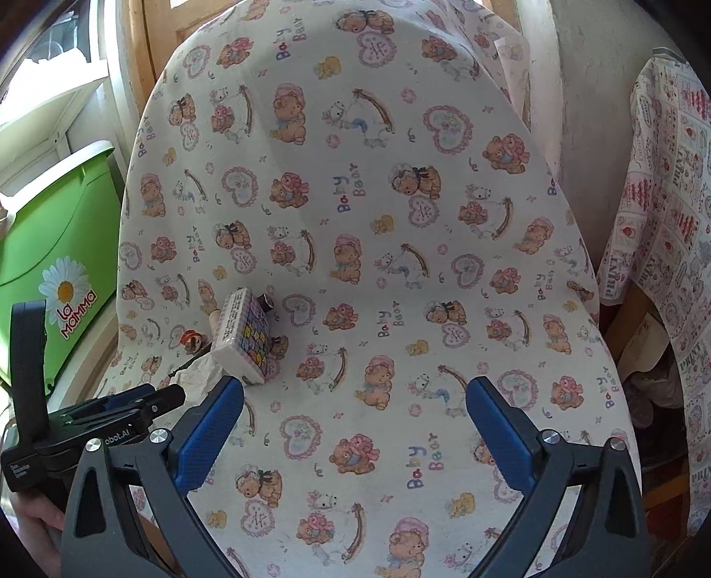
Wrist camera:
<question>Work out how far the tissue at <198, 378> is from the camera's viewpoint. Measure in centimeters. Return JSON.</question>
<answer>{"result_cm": 21.5}</answer>
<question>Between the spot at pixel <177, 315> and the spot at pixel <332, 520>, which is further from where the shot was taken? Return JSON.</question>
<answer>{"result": "spot at pixel <177, 315>"}</answer>
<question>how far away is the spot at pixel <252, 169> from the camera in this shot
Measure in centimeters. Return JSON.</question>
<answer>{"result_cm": 18.7}</answer>
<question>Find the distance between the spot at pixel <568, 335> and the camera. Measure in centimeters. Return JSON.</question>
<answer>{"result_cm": 19.1}</answer>
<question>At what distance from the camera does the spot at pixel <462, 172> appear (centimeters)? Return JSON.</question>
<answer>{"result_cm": 17.1}</answer>
